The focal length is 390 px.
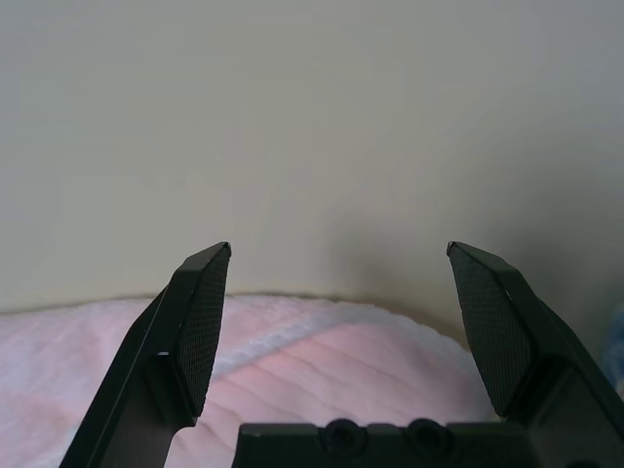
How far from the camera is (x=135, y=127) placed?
0.780 ft

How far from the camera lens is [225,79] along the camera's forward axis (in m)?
0.225

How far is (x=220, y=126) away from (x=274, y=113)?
34 millimetres

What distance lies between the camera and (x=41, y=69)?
0.235 metres

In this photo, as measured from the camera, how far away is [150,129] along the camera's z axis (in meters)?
0.237

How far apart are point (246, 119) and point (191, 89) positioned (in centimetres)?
3.8

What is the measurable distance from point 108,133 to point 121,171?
0.080ft

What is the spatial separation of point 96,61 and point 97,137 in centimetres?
4.6

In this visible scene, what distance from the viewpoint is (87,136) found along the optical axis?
242 millimetres

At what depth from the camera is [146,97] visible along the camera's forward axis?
0.233 metres

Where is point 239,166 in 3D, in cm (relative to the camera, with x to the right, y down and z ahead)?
(-4.1, -4.1, 23.4)

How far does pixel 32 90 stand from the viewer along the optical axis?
0.781 ft

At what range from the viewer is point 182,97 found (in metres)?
0.230

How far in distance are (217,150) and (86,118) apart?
3.48 inches

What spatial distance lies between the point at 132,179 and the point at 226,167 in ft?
0.212

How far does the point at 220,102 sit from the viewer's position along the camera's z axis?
0.747 ft

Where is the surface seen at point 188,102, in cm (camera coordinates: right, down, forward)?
(-7.1, -7.9, 23.0)

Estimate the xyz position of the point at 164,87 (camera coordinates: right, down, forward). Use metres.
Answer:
(-0.086, -0.089, 0.231)
